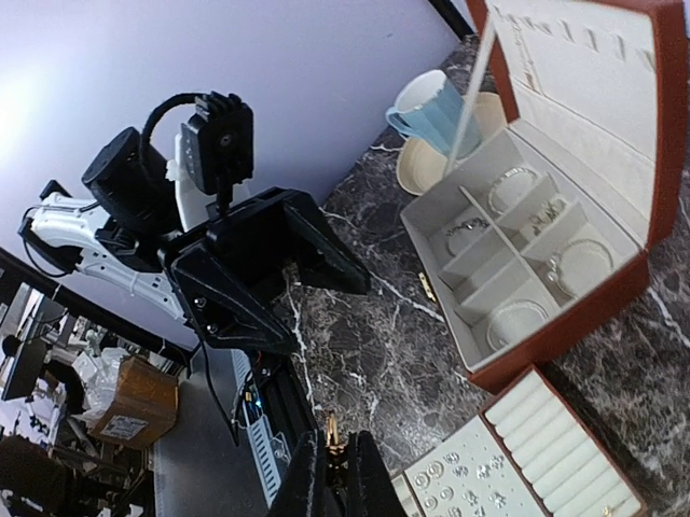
Prompt: So which is further, point (580, 309) or point (363, 124)?
Response: Point (363, 124)

Prompt: So which is further, point (526, 297) or point (601, 214)?
Response: Point (526, 297)

Prompt: So which is further, point (577, 123) or point (63, 452)?
Response: Point (63, 452)

Prompt: Estimate depth: point (511, 134). (Unit: inches)
Response: 14.3 inches

Prompt: Not the pixel distance, the real one: how far is point (601, 214) from point (511, 134) (inches)?
Response: 6.2 inches

Prompt: what's the real distance point (526, 297) to point (577, 123)
(Unit: inches)
Response: 6.6 inches

